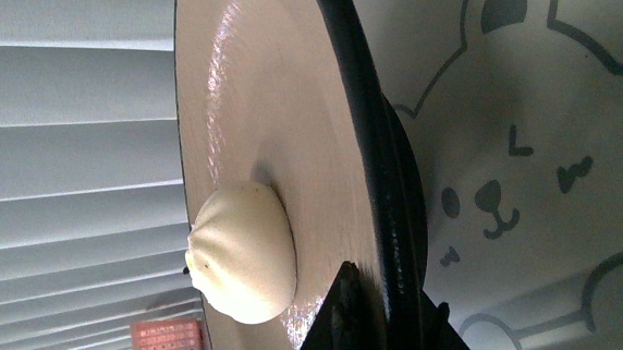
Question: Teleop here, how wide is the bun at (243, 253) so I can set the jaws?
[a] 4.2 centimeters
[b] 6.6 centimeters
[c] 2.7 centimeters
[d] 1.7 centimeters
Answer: a

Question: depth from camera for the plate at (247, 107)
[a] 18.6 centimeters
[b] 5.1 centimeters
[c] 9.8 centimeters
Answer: a

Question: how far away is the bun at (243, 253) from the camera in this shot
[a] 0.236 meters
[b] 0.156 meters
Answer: b

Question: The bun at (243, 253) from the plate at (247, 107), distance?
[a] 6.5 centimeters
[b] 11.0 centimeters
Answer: a

